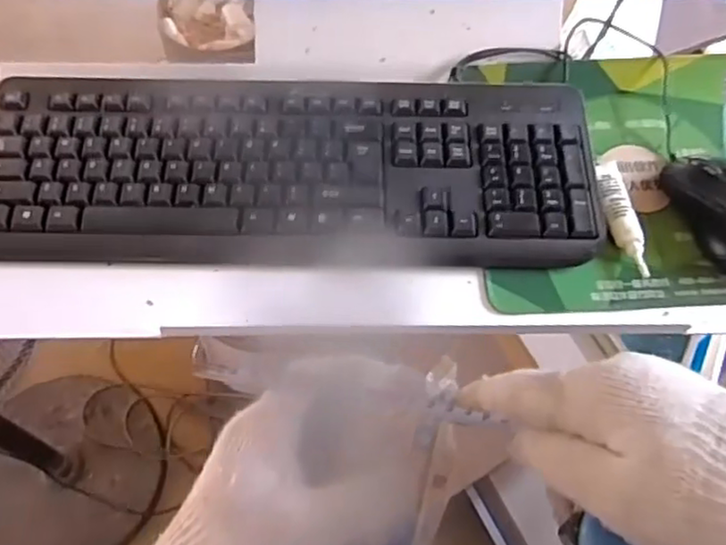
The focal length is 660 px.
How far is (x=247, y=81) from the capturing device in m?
0.52

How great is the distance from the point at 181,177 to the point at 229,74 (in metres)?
0.11

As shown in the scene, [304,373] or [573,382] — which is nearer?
[573,382]

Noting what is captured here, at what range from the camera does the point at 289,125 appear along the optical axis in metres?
0.49

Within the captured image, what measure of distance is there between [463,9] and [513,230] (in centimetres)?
20.0

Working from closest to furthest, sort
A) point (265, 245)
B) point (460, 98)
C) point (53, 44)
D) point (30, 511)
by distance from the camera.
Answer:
point (265, 245) → point (460, 98) → point (30, 511) → point (53, 44)

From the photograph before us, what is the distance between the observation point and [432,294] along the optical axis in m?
0.46

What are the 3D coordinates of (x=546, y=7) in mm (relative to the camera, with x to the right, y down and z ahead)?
(149, -214, 537)

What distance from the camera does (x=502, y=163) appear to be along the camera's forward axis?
1.592 feet

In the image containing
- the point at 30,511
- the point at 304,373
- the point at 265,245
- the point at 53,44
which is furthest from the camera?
the point at 53,44

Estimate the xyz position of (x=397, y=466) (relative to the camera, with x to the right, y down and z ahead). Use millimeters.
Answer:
(18, 100, 339)

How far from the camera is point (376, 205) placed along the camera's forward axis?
46.4 centimetres

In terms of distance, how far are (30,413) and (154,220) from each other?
128.7 cm

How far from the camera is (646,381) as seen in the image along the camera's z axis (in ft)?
0.96

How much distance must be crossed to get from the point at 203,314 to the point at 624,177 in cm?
33.1

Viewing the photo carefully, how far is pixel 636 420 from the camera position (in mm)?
282

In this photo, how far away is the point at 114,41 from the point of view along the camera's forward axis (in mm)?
2151

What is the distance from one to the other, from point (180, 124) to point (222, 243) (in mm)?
102

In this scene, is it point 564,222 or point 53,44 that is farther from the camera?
point 53,44

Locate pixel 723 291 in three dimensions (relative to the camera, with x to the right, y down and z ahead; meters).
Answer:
(0.256, 0.014, 0.474)

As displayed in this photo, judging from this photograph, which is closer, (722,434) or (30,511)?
(722,434)

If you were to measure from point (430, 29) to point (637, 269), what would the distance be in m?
0.25

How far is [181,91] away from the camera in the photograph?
50.2 centimetres
